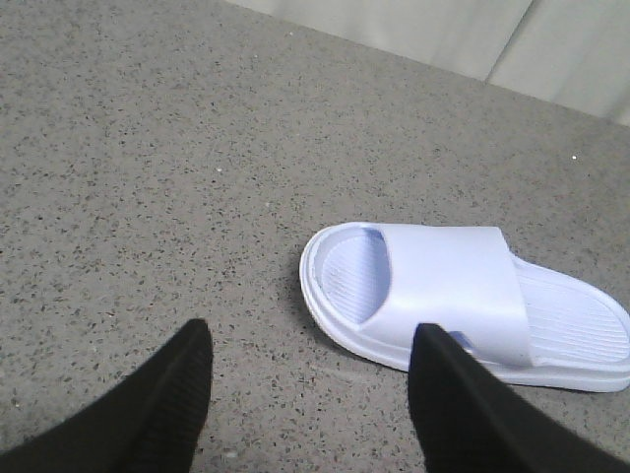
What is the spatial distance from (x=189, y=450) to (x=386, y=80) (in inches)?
18.30

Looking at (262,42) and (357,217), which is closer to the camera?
(357,217)

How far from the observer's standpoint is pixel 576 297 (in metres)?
0.339

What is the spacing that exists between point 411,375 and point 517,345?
0.183 meters

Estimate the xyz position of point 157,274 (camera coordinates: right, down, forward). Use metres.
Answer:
(-0.091, 0.033, 0.278)

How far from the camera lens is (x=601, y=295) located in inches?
13.63

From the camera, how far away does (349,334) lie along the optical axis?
26.6cm

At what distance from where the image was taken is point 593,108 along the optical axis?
2.020ft

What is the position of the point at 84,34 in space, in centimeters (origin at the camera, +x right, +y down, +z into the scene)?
(-18.7, -14.7, 39.7)

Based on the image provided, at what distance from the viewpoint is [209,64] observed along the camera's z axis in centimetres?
42.6

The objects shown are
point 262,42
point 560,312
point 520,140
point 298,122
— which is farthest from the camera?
point 520,140

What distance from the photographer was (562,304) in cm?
33.2

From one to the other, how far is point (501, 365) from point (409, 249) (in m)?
0.083

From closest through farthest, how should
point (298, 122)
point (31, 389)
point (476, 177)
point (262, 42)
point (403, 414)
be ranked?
point (31, 389) → point (403, 414) → point (298, 122) → point (476, 177) → point (262, 42)

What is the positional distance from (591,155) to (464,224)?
9.79 inches

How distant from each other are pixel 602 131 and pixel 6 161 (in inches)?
24.31

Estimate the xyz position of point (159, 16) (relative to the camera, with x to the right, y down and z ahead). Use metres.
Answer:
(-0.143, -0.184, 0.450)

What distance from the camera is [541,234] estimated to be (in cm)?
42.1

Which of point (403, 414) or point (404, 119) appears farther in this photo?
point (404, 119)

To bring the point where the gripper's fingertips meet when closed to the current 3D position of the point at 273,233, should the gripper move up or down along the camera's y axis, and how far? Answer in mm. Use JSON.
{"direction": "up", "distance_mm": 22}

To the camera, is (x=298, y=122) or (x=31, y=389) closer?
(x=31, y=389)

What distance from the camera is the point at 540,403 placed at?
0.304 m

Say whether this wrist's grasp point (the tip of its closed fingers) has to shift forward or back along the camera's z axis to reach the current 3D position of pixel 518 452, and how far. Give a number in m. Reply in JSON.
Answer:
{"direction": "back", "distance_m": 0.050}

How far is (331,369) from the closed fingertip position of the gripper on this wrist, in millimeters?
168

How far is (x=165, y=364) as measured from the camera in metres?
0.089

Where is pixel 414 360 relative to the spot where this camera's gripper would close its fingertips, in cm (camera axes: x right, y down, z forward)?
(2.3, -0.1, -0.6)

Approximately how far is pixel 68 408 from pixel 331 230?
0.540ft
